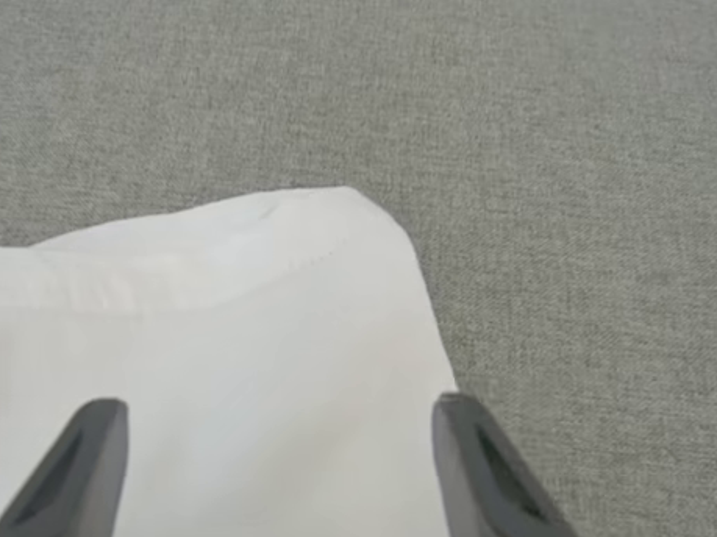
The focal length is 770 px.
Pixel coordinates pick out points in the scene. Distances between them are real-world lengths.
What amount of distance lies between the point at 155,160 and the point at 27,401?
77mm

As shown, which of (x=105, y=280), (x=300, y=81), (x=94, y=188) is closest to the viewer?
(x=105, y=280)

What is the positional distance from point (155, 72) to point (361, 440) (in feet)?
0.413

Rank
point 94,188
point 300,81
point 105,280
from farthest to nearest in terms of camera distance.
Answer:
point 300,81
point 94,188
point 105,280

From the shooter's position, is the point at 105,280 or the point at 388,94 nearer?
the point at 105,280

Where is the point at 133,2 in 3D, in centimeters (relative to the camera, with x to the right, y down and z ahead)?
(-6.8, -7.9, 24.0)

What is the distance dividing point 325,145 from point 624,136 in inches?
3.30

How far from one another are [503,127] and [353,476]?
0.376 ft

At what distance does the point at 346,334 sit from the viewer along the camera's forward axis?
16.7cm

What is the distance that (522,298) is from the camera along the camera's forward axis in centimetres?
18.7

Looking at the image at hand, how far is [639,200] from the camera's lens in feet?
0.692

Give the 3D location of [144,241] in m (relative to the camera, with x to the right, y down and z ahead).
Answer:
(-0.050, -0.006, 0.179)

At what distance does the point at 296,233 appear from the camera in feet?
0.597

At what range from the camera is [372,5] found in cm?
24.9

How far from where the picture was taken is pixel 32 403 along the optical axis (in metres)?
0.150

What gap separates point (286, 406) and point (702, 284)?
11.1 centimetres

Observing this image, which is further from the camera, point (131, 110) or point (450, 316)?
point (131, 110)

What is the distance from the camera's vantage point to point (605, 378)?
0.177 metres

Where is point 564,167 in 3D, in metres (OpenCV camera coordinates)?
(0.055, -0.026, 0.215)

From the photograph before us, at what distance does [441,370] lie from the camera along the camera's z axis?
169mm

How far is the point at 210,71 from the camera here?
224 mm
